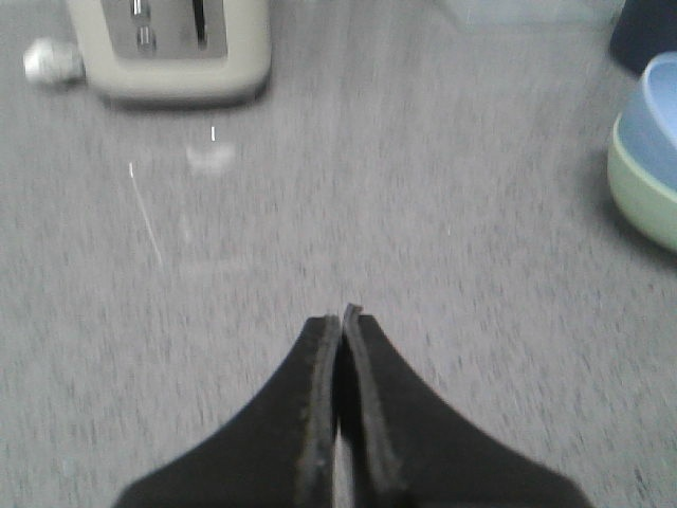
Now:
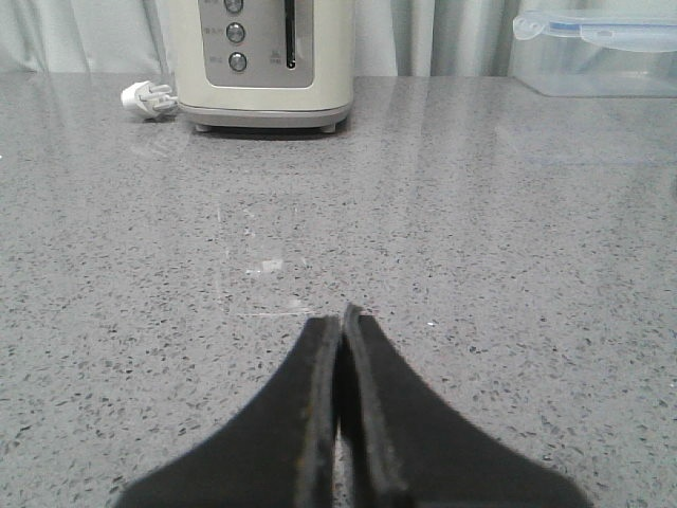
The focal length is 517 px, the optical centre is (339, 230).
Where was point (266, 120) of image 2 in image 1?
[183, 95]
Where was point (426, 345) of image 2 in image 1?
hidden
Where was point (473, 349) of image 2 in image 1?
hidden
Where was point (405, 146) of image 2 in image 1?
[324, 115]
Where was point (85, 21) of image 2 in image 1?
out of view
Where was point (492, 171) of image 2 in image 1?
[403, 150]
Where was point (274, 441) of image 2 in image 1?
on the gripper
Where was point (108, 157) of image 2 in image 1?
[24, 147]
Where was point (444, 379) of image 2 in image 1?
hidden
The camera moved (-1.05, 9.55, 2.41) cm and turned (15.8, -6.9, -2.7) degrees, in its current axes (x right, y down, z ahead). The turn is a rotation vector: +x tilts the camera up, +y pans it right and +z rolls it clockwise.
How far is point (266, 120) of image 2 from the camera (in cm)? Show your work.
In image 1: (183, 95)
Lens distortion: small
Corrected for the turn = (183, 95) rotated by (-15.8, 6.9, 2.7) degrees = (256, 237)
Disparity in y = 237 − 120 = 117 px
Pixels from centre = 237 − 230 = 7 px
Depth = (focal length × move down − pixels from centre × move ahead) / disparity = (517 × 9.55 − 7 × 2.41) / 117 = (4937.35 − 16.87) / 117 = 4920.48 / 117 = 42.1 cm
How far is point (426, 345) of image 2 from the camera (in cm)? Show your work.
In image 1: hidden, so can't triangulate
Depth ≈ 21.2 cm
